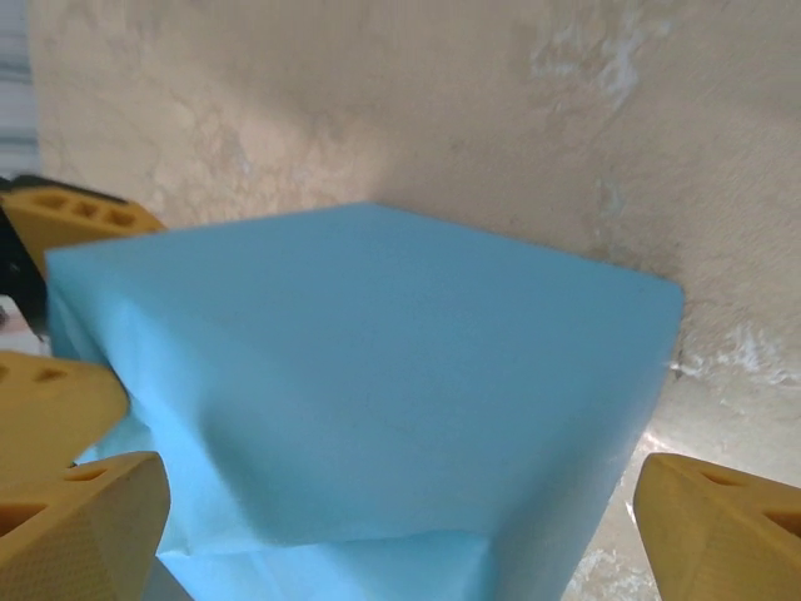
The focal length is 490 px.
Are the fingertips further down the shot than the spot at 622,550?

No.

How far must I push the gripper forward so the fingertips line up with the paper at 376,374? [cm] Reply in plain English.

Only counting the approach direction, the paper at 376,374 is forward of the fingertip plane by 1.7 cm.

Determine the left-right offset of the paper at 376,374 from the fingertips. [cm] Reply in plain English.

I need to move sideways to line up with the paper at 376,374, and the move is 0.5 cm to the left.

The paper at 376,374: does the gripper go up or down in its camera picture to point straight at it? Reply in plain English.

Aiming the end effector at the paper at 376,374 requires, in the camera image, a move up.

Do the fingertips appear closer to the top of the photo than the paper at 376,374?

No.

